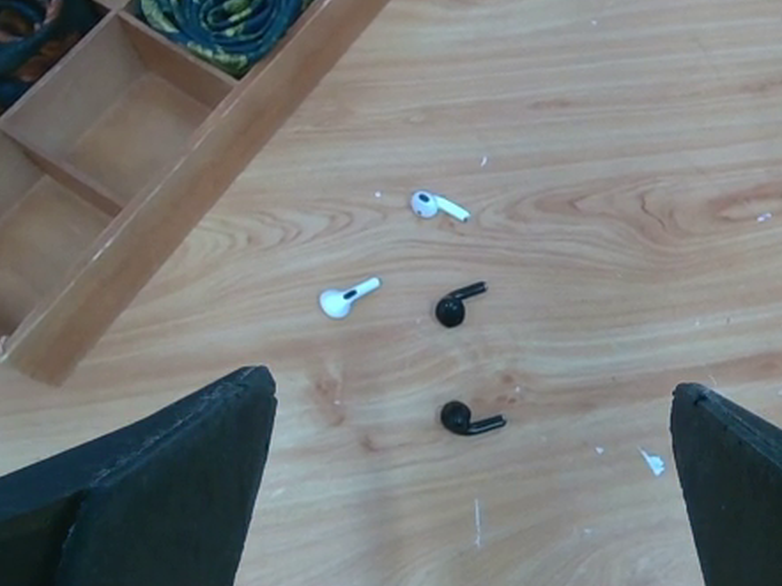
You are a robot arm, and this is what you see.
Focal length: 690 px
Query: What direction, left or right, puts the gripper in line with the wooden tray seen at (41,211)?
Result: left
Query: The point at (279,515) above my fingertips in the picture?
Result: no
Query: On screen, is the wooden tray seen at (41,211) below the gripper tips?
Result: no
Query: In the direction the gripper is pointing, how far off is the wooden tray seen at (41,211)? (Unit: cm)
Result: about 19.1 centimetres
